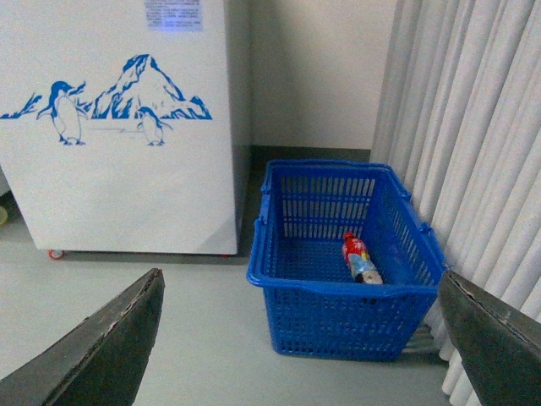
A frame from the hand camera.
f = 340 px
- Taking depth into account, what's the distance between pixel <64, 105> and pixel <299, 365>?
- I'd say 0.697m.
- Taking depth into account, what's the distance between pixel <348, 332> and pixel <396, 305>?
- I'd say 0.117m.
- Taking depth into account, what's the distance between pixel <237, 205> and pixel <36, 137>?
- I'd say 0.450m.
